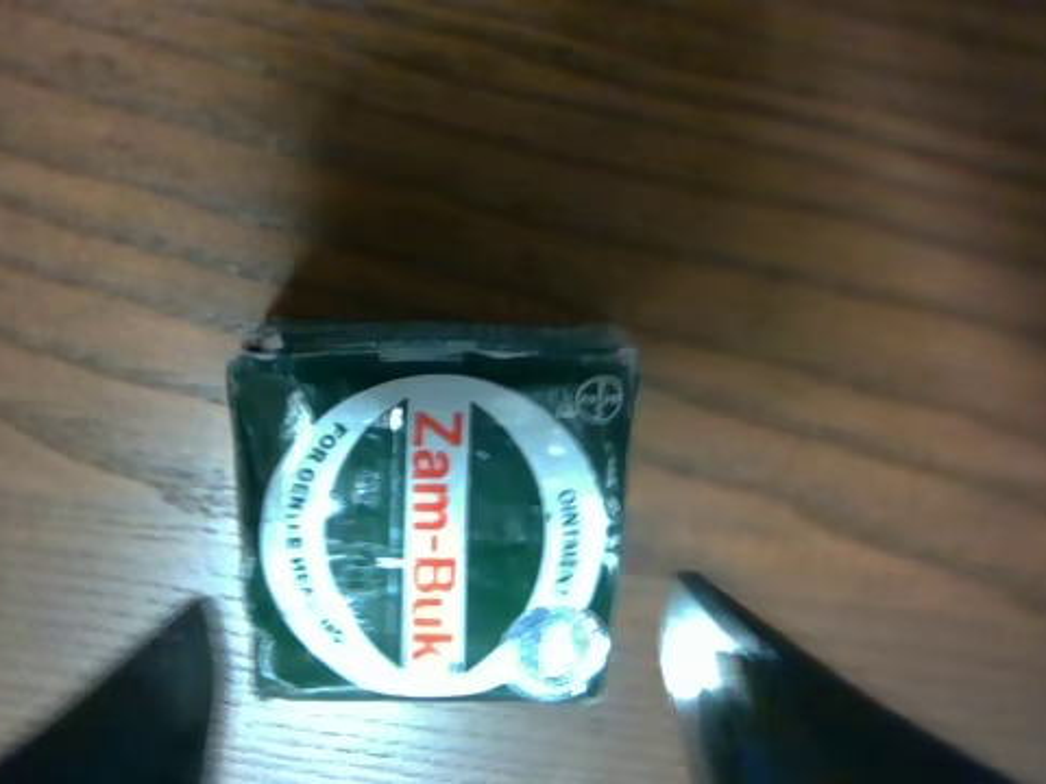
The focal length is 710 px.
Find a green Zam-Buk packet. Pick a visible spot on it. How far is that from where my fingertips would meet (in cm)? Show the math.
Where the fingertips would meet: pixel (426, 648), depth: about 9.5 cm
Green Zam-Buk packet: pixel (430, 434), depth: about 11.2 cm
Forward = object depth - fingertip depth = 11.2 - 9.5 = 1.7 cm
Right of the fingertips: about 0.1 cm
Down from the fingertips: about -2.8 cm
Straight-line distance = sqrt(forward^2 + right^2 + down^2) = sqrt(1.7^2 + 0.1^2 + (-2.8)^2) = 3.3 cm
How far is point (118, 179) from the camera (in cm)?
12.4
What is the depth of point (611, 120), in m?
0.124
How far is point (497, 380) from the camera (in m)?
0.110
